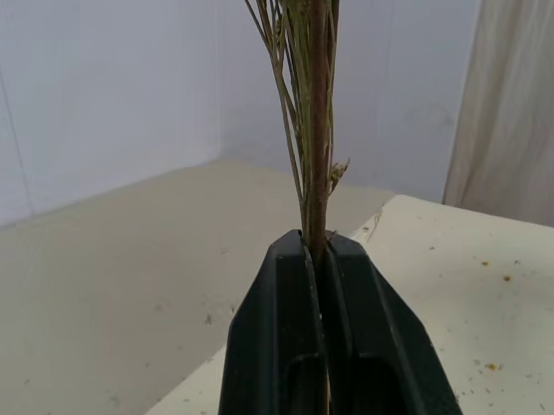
[request] I'm trying to figure out how much farther back the surface at 478,38 is than the surface at 379,302. Any idea? Tell me briefly.
[reply] by 98.8 centimetres
[request] Depth check: which is nearer the camera, the surface at 487,165 or the surface at 415,275? Tell me briefly.
[reply] It looks like the surface at 415,275 is nearer.
[request] Which has the lower depth value, the surface at 496,58 or the surface at 93,397? Tell me briefly.
[reply] The surface at 93,397 is the nearer one.
[request] Depth estimate for the surface at 471,395, please. Tell me briefly.
[reply] 27.7 centimetres, roughly.
[request] Tell me how far it is between the surface at 496,58 and the surface at 93,397. Tell me briefly.
[reply] Just about 118.4 centimetres.
[request] dist the surface at 487,165 to the surface at 415,275? Tell me briefly.
[reply] Around 90.6 centimetres, point to point.
[request] Tell me how far it is between the surface at 471,395 and the surface at 478,38. Tell me briefly.
[reply] About 105.7 centimetres apart.
